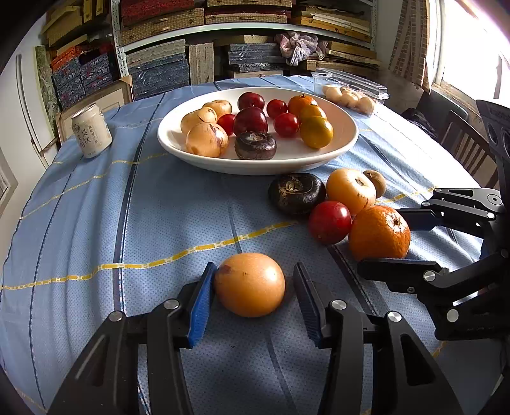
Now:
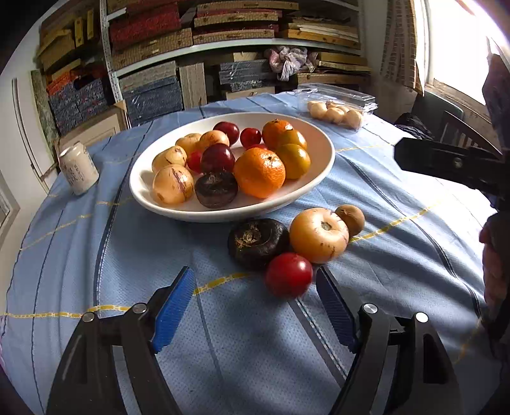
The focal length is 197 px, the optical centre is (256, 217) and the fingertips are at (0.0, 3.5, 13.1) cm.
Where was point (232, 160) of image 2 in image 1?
[265, 123]
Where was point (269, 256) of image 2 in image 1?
[312, 203]
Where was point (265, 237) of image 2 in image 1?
[307, 187]
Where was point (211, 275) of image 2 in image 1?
[251, 224]
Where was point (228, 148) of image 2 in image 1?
[262, 112]
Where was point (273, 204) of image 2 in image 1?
[312, 161]
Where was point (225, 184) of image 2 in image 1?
[264, 141]
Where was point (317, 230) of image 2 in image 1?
[353, 183]
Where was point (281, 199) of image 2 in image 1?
[320, 156]
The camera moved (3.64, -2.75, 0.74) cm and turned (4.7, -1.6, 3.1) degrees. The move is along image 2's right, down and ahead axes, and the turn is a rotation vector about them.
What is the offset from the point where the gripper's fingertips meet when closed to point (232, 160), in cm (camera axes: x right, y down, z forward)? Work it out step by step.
Same point in image 1: (265, 123)
Lens distortion: small
Without the rotation = (265, 123) rotated by (-4.7, 1.6, -3.1) degrees = (266, 142)
Disparity in x = 266 − 232 = 34 px
Pixels from centre = 266 − 256 = 10 px
Depth = (focal length × move right − pixels from centre × move ahead) ÷ disparity = (197 × 3.64 − 10 × 0.74) ÷ 34 = (717.08 − 7.4) ÷ 34 = 709.68 ÷ 34 = 20.9 cm
Right of the camera ≈ -2.7 cm
Down from the camera ≈ -6.3 cm
Offset = (right, down, depth) − fingertips = (-2.7, -6.3, 20.9) − (0.0, 3.5, 13.1) = (-2.7, -9.8, 7.8) cm
Would the fingertips close on that exact spot? no
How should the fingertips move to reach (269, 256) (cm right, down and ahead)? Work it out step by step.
Same point in image 1: (312, 203)
Lens distortion: small
Without the rotation = (312, 203) rotated by (-4.7, 1.6, -3.1) degrees = (317, 216)
Disparity in x = 317 − 269 = 48 px
Pixels from centre = 317 − 256 = 61 px
Depth = (focal length × move right − pixels from centre × move ahead) ÷ disparity = (197 × 3.64 − 61 × 0.74) ÷ 48 = (717.08 − 45.14) ÷ 48 = 671.94 ÷ 48 = 14.0 cm
Right of the camera = (x − centre x) × depth ÷ focal length = (269 − 256) × 14.0 ÷ 197 = 0.9 cm
Down from the camera = (y − centre y) × depth ÷ focal length = (256 − 217) × 14.0 ÷ 197 = 2.8 cm
Offset = (right, down, depth) − fingertips = (0.9, 2.8, 14.0) − (0.0, 3.5, 13.1) = (0.9, -0.7, 0.9) cm
Would the fingertips close on that exact spot? maybe
